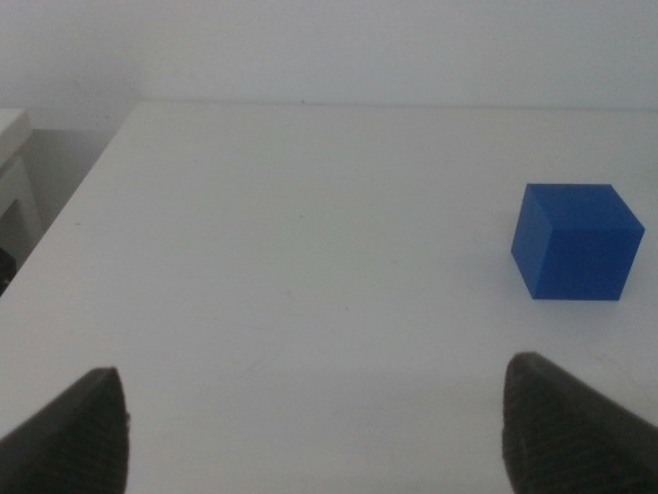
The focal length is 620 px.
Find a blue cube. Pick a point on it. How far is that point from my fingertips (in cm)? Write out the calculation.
Where the fingertips would meet: pixel (326, 399), depth ≈ 11.9 cm
Blue cube: pixel (579, 233), depth ≈ 33.3 cm
Ahead = object depth - fingertip depth = 33.3 - 11.9 = 21.4 cm
Right of the fingertips ≈ 14.2 cm
Down from the fingertips ≈ -3.7 cm
Distance = √(ahead² + right² + down²) = √(21.4² + 14.2² + (-3.7)²) = 25.9 cm
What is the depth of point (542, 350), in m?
0.329
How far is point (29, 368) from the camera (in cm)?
31.8
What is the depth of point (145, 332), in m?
0.341
